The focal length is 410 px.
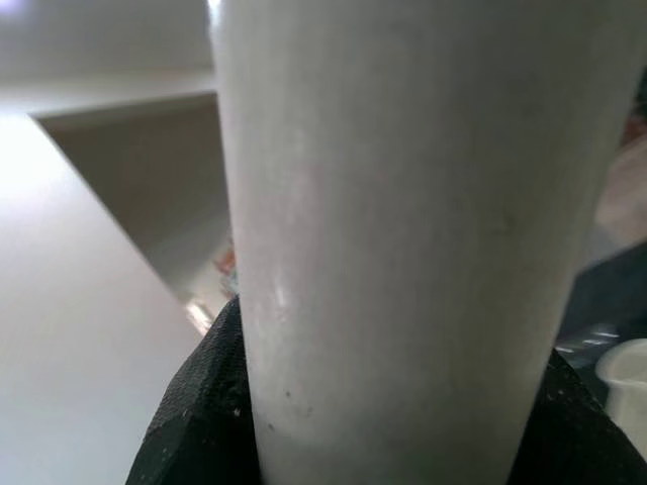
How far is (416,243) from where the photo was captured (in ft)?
0.17

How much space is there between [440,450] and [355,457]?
0.038ft

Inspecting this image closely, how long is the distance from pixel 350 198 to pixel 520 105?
0.02 meters

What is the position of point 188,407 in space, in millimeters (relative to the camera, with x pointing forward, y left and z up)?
(60, 19, -24)

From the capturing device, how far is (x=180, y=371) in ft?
0.22

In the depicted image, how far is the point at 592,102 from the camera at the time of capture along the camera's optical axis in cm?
4.6

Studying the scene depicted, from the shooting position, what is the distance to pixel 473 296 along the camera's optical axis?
5.3 centimetres

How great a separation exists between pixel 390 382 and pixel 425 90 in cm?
3.5

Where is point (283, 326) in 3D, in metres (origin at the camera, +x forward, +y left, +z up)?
(0.054, 0.005, -0.011)

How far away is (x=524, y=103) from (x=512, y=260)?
0.062ft

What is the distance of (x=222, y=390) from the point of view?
6.3 cm

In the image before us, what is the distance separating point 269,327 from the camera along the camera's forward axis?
0.05m

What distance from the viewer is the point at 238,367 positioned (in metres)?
0.07

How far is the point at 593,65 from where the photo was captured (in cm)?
4.4

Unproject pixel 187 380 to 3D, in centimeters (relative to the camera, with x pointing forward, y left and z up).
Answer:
(6.4, 2.0, -2.1)

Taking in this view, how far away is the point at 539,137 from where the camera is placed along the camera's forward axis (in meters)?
0.05

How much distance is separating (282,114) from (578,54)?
0.109 feet
